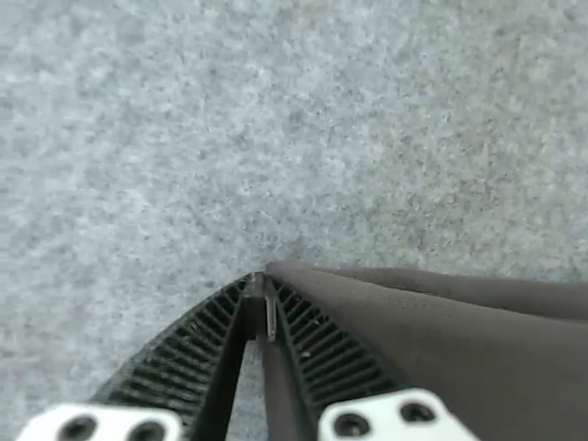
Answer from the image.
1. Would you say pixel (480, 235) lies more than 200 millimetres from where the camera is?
No
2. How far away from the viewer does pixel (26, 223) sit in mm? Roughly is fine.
118
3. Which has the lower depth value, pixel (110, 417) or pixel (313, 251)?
pixel (110, 417)
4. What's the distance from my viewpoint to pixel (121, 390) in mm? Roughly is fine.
81
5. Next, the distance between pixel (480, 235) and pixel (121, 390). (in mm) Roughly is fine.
107
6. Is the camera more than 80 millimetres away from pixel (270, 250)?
Yes
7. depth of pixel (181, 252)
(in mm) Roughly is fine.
122
